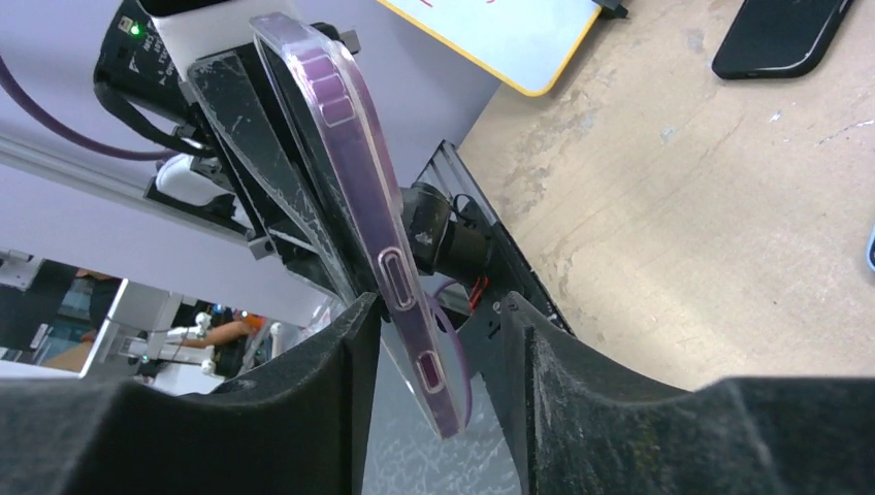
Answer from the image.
Distance from the fingertips to the black phone near (x=782, y=30): 35.1cm.
Measured from the camera, the purple-rimmed phone near (x=308, y=62) is 8.9cm away.
